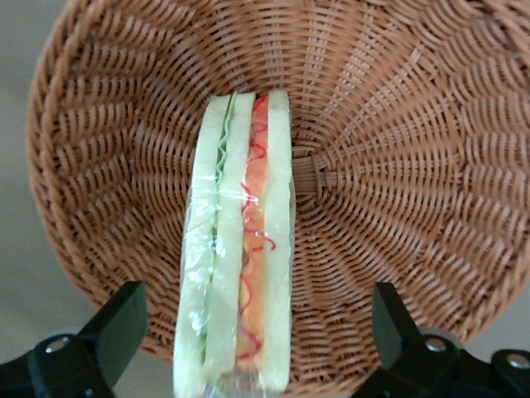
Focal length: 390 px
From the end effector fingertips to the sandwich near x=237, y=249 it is 2 centimeters.
